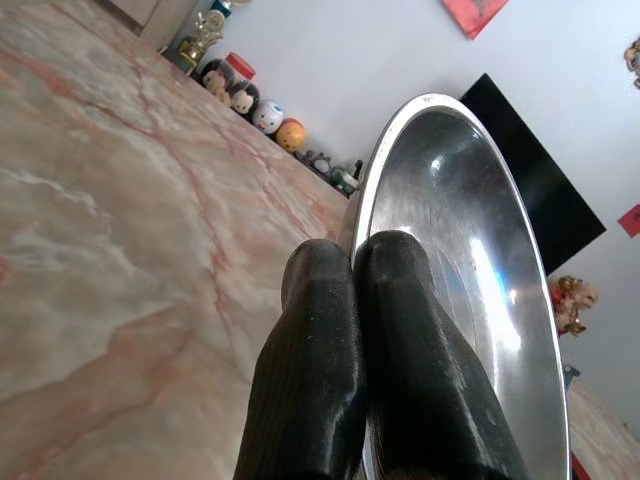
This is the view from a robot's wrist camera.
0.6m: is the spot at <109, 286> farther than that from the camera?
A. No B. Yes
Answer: A
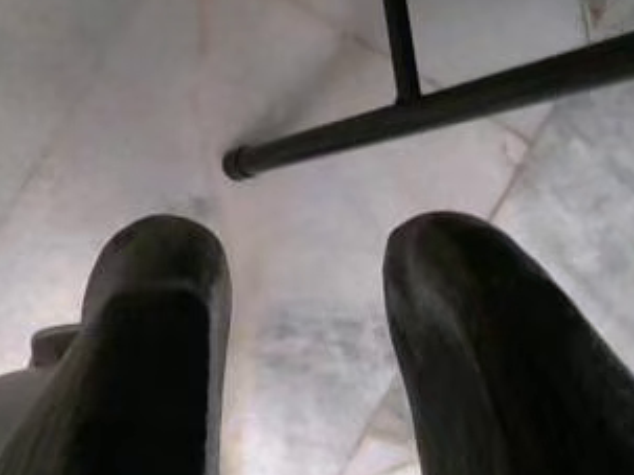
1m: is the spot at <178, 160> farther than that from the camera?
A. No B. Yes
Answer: A
